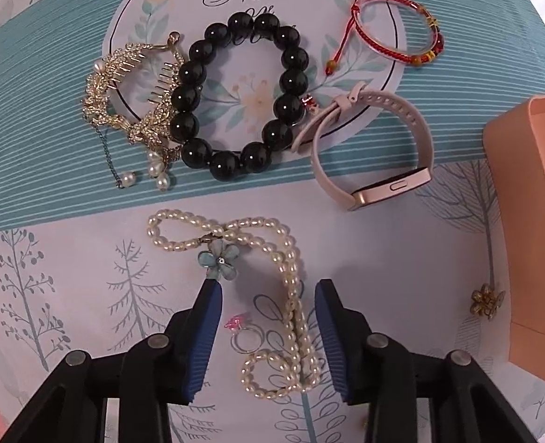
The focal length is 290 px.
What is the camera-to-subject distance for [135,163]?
0.482 ft

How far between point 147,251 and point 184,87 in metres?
0.090

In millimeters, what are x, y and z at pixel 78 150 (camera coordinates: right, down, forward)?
(-122, -43, 147)

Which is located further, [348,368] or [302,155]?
[302,155]

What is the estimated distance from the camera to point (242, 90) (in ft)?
0.484

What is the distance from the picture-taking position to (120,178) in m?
0.147

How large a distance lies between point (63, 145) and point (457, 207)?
0.251 meters

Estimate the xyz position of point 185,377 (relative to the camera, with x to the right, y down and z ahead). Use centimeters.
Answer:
(-2.4, 4.3, 6.8)

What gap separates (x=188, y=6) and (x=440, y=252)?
0.738 ft

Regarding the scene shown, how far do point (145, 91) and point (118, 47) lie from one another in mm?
49

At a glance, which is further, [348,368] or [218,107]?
[218,107]

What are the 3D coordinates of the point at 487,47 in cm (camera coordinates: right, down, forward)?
(17.3, -13.6, 14.8)

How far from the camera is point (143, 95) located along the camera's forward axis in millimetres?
148

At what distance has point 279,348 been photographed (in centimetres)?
14.5

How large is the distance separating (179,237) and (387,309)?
0.391ft

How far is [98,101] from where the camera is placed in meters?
0.133

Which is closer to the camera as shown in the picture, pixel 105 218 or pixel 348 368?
pixel 348 368

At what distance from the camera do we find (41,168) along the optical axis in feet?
0.483

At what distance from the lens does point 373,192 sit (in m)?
0.123

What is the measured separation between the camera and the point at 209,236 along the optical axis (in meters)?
0.146

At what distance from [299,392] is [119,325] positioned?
111 millimetres
